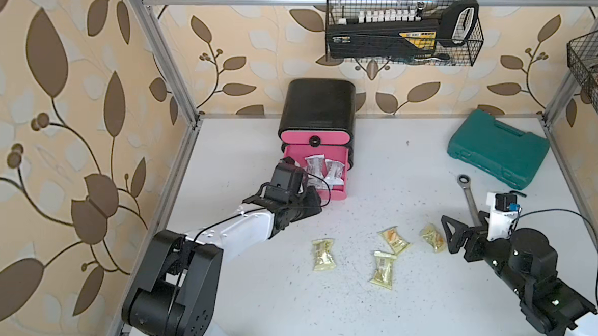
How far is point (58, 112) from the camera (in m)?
0.71
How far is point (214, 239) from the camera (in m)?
0.52
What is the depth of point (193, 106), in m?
1.24
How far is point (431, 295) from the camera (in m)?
0.86
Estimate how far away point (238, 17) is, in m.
0.99
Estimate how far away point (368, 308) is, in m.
0.85
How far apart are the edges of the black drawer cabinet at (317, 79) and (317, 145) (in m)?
0.23
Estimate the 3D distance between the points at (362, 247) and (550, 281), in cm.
43.9
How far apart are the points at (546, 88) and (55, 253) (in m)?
1.32
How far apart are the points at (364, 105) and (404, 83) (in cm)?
15.5
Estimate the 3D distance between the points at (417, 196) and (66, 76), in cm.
84.7
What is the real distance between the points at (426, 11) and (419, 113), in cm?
37.9
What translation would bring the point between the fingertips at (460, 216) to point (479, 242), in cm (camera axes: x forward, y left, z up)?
-10.3, -0.6, -3.2
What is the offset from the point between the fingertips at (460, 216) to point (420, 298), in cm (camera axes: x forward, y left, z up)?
5.4, 7.4, -19.8
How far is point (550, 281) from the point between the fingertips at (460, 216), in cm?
22.4
